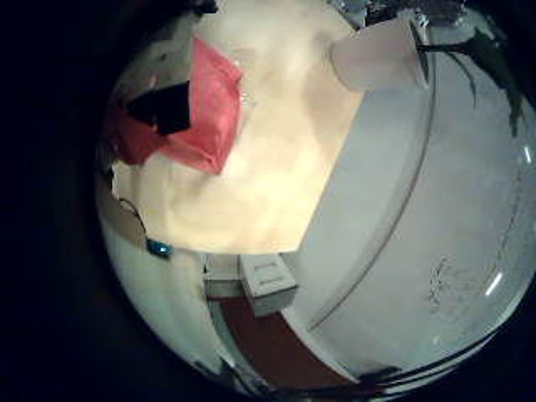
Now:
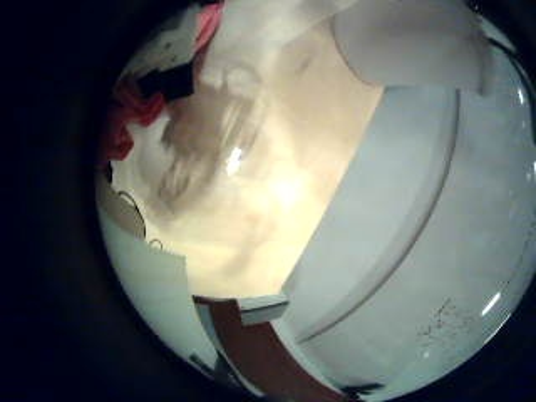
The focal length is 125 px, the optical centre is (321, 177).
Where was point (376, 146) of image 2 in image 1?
[365, 138]
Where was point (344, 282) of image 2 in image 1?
[346, 257]
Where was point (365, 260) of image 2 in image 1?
[363, 233]
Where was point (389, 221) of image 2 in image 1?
[379, 198]
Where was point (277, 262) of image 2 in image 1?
[298, 212]
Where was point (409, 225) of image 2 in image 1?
[396, 199]
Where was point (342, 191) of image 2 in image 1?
[339, 178]
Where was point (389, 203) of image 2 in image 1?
[378, 183]
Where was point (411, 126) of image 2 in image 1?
[393, 120]
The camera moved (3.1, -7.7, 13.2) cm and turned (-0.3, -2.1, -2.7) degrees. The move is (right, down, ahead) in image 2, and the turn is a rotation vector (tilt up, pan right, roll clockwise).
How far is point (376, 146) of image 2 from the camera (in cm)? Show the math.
Same point in image 1: (365, 138)
Lens distortion: small
Without the rotation = (365, 138) rotated by (0.3, 2.1, 2.7) degrees = (372, 139)
Shift in y = 139 - 146 = -7 px, too small to triangulate
Depth by eye ≈ 65.3 cm
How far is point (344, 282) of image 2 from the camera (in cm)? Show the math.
Same point in image 1: (346, 257)
Lens distortion: too large to triangulate
Depth by eye ≈ 56.2 cm
